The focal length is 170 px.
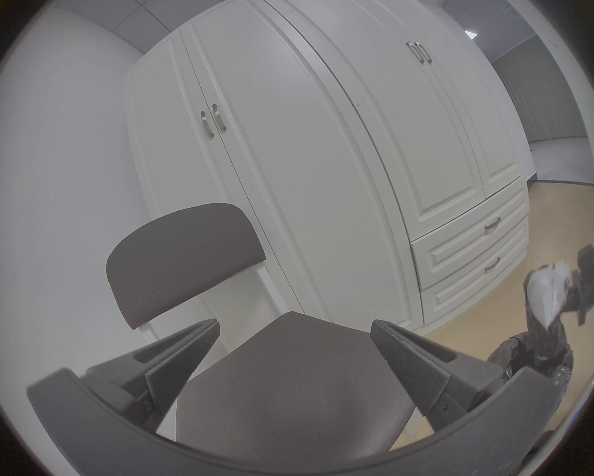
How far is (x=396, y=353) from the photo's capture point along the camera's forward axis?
6.1 centimetres

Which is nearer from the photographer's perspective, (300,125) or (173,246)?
(173,246)

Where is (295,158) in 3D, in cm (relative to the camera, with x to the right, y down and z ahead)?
(-0.4, -22.2, 44.3)

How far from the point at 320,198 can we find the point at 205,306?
1.855 ft

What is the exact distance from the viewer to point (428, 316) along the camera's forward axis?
1.663ft

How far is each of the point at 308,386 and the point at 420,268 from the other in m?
0.484

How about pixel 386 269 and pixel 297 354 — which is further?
pixel 386 269

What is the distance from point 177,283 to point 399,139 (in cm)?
69.6

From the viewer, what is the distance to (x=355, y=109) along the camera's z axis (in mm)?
402

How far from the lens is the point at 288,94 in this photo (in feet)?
1.327

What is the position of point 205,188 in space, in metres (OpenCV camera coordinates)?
(-0.289, -0.158, 0.478)

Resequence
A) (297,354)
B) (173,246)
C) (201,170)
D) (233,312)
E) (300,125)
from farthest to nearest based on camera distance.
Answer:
(233,312)
(201,170)
(300,125)
(173,246)
(297,354)

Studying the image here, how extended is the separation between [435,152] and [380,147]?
0.664 feet

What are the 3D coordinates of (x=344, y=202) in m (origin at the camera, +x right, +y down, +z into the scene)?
(0.133, -0.100, 0.457)

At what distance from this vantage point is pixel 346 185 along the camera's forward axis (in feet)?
1.468

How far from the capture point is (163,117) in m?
0.434

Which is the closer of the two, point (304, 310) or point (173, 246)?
point (173, 246)

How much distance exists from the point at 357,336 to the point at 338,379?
8.8cm

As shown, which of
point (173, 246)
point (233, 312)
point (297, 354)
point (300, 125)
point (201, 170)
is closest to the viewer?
point (297, 354)

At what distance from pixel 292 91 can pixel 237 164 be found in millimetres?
278

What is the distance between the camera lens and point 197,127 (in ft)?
1.440

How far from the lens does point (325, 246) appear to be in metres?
0.486

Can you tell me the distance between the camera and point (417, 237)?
1.501 feet
